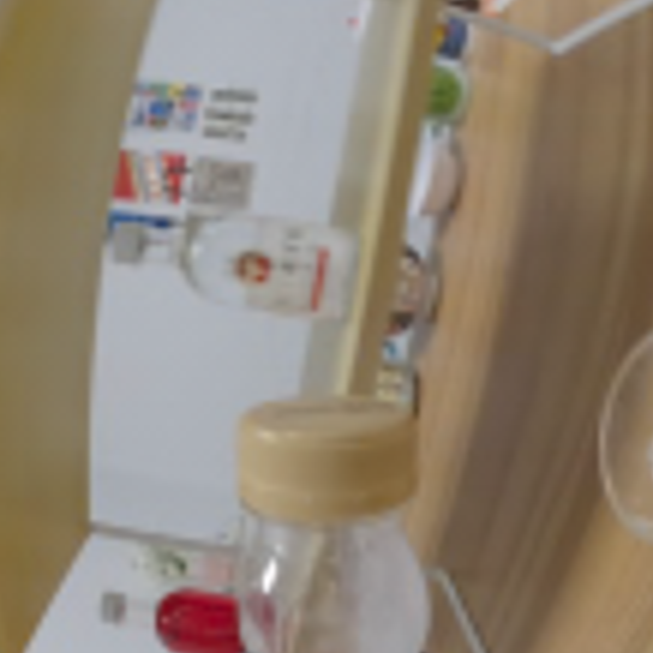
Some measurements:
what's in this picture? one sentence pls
A blurry, sideways view of a clear container with a tan lid by a wood-grain surface, with bottles on a pale shelf behind it.
How far back from the lens is the point seen at <242, 266>?
0.193 m
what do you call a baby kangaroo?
A baby kangaroo is called a joey.
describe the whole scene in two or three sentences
The view is tilted on its side and quite blurry. A clear container with a tan lid is in the foreground, with a wood-grain surface to the right. Behind it is a pale shelf area with a clear bottle, something bright red and some small colourful labels or stickers.
How far is the wooden counter seen at <632, 122> from me, looking through this camera?
0.266 m
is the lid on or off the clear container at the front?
Lid is on
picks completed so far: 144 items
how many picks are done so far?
144 items have been picked so far.
